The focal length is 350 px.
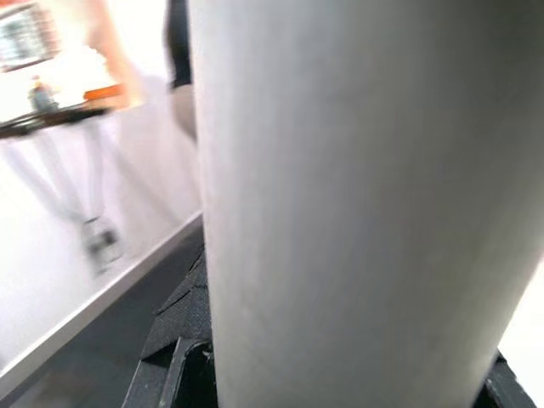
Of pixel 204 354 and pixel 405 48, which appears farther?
pixel 204 354

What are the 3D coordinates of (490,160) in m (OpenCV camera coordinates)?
(0.030, -0.005, 0.047)

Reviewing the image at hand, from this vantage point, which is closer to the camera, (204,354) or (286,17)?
(286,17)

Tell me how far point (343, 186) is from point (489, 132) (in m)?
0.021

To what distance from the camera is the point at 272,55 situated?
0.046 m

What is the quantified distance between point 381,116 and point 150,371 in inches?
2.30

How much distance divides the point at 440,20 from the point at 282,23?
2.0cm

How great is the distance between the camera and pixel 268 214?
5.1 centimetres

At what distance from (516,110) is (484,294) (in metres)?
0.027

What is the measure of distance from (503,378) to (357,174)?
50mm

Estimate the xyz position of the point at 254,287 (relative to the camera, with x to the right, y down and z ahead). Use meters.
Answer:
(-0.003, 0.014, 0.055)

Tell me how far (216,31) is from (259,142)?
17 mm

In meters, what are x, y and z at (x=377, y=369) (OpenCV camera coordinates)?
(0.017, 0.027, 0.055)

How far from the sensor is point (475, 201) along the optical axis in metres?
0.048

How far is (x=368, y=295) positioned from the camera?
0.051 meters

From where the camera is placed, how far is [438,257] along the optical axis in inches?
1.93

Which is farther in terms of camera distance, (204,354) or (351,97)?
(204,354)

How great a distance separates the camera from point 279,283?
0.053 metres

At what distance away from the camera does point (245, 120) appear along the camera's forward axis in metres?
0.049

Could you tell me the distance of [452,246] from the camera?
0.049 meters

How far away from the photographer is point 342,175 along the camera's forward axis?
0.047 meters
